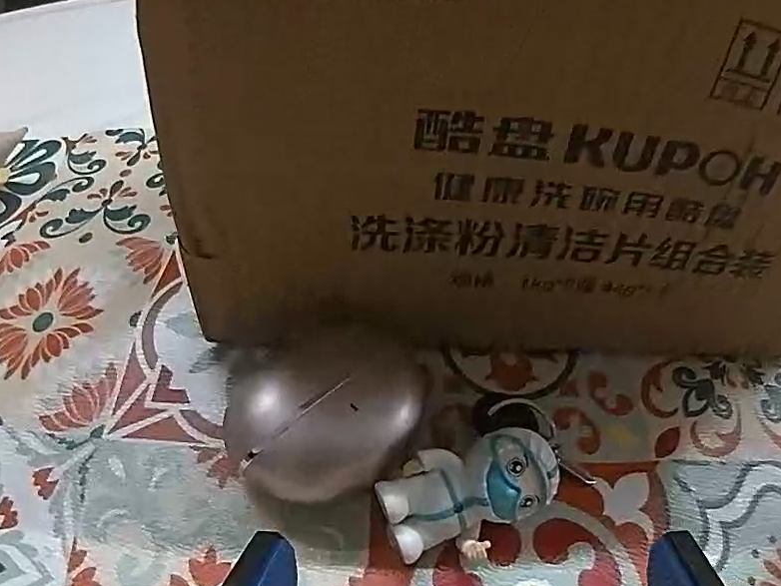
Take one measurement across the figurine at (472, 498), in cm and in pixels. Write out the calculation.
True size ≈ 4.9 cm
Opposite edges: (389, 530), (559, 465)
Size in pixels = sqrt((559 - 389)^2 + (530 - 465)^2) = 182 px
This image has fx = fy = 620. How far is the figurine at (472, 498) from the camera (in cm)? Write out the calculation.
Depth = focal length * true size / size in pixels = 620 * 4.9 / 182 = 16.7 cm
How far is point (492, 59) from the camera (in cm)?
12.3
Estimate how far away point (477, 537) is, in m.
0.171
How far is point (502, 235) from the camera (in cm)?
16.8
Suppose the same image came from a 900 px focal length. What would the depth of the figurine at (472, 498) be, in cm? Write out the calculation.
Depth = focal length * true size / size in pixels = 900 * 4.9 / 182 = 24.2 cm
